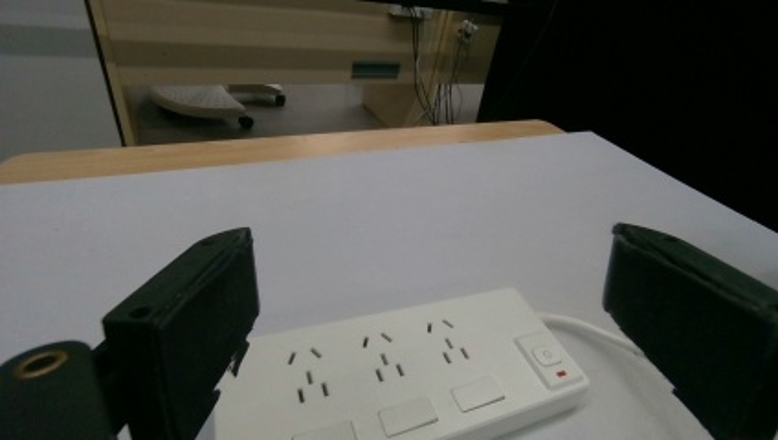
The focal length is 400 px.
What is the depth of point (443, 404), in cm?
21.6
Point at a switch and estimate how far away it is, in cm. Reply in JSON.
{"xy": [476, 395], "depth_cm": 22.4}
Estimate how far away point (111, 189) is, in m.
0.357
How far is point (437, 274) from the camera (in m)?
0.337
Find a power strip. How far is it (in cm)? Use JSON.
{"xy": [452, 369], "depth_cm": 23.5}
